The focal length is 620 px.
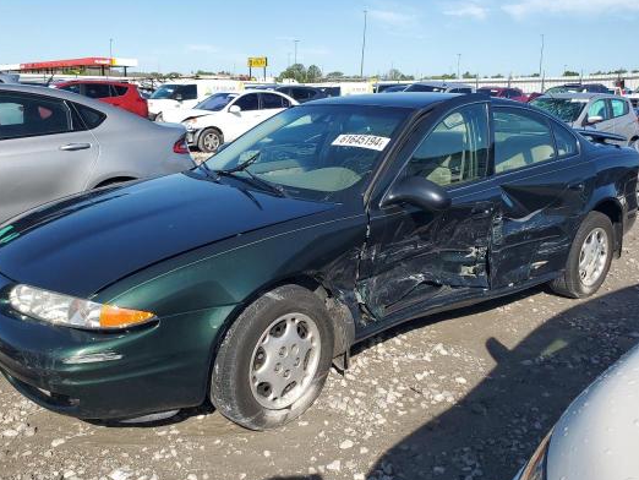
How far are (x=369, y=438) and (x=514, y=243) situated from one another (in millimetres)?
1729

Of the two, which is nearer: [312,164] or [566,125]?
[312,164]

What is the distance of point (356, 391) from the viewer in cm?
337

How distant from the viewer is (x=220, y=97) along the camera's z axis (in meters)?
15.7

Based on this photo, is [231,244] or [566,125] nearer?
[231,244]

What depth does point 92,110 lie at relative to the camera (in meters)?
5.37

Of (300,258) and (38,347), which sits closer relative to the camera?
(38,347)

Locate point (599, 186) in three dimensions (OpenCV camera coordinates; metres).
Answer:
(2.07, -0.39, 4.61)

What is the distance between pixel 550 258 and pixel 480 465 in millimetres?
2033

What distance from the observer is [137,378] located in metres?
2.50

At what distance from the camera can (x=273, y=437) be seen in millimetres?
2930

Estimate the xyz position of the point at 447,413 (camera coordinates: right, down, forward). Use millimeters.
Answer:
(665, 901, 3185)

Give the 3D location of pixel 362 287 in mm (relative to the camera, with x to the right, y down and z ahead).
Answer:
(228, 248, 3230)

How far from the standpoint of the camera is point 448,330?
13.7 feet

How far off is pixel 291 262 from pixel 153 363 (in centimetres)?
78

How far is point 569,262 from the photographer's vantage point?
455cm

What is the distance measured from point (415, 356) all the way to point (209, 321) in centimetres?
161

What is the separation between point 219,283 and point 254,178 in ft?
3.72

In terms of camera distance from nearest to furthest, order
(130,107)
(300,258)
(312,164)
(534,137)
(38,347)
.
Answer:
(38,347)
(300,258)
(312,164)
(534,137)
(130,107)

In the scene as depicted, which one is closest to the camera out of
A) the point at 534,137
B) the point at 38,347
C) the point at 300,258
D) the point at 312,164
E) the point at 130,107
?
the point at 38,347

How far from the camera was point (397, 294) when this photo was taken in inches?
135

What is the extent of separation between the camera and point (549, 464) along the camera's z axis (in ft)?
5.07

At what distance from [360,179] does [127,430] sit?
1.74 metres
